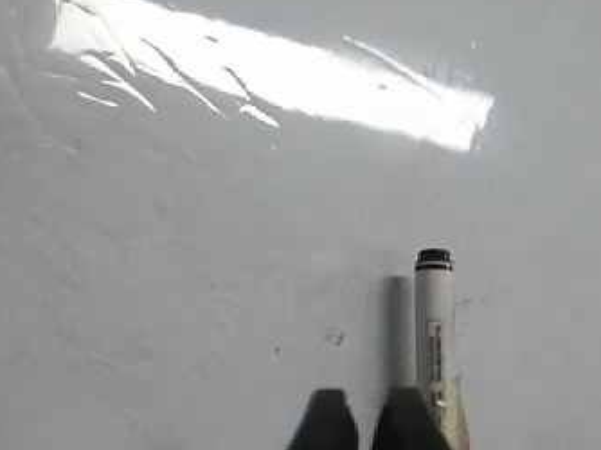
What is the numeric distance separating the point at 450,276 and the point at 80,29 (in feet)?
0.534

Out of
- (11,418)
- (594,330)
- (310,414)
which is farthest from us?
(594,330)

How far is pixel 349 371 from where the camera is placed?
335 millimetres

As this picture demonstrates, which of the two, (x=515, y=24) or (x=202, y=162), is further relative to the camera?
(x=515, y=24)

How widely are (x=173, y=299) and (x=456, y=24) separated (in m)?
0.177

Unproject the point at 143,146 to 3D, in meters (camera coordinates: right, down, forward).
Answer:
(-0.054, -0.027, 0.311)

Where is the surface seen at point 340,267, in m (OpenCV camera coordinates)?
(0.016, 0.016, 0.340)

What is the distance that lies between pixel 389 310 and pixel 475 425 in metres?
0.060

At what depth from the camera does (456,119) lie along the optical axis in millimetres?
377

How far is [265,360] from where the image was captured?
1.050 ft

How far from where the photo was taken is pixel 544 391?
1.226 feet

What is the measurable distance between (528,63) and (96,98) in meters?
0.200

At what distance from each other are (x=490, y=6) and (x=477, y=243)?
111 mm

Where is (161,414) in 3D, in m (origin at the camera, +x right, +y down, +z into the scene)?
(-0.046, 0.063, 0.300)

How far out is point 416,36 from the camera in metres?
0.374

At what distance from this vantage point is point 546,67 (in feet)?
1.332

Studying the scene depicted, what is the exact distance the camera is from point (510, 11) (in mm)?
401

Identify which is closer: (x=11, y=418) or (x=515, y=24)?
(x=11, y=418)

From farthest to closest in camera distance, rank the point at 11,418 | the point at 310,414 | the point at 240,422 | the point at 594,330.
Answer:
the point at 594,330 > the point at 240,422 > the point at 11,418 > the point at 310,414

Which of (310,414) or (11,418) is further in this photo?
(11,418)

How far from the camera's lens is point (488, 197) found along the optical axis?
378mm

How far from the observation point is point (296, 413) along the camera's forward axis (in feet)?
1.056

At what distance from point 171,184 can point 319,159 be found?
2.39 inches
